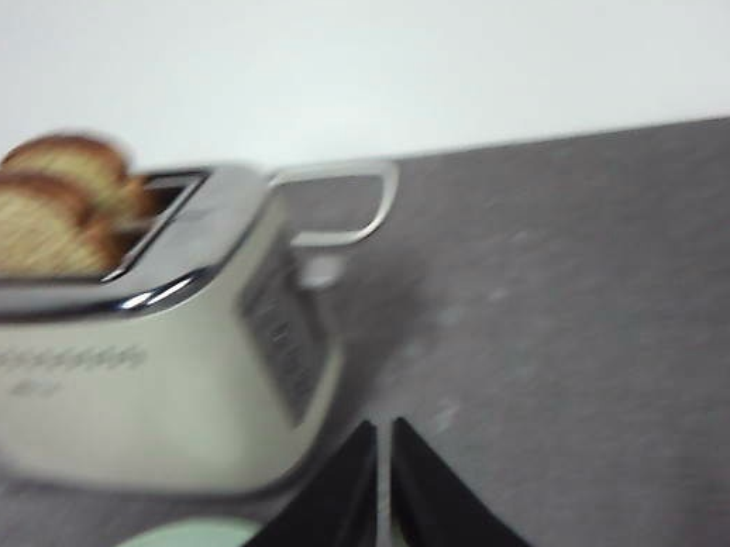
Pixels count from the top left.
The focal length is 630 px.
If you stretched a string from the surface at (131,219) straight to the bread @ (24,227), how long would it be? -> ~59 millimetres
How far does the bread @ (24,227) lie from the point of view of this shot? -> ~353 millimetres
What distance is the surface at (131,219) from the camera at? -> ~392 millimetres
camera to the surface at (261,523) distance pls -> ~403 millimetres
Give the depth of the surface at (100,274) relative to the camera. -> ~338 millimetres
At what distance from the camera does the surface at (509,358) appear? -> ~465 millimetres
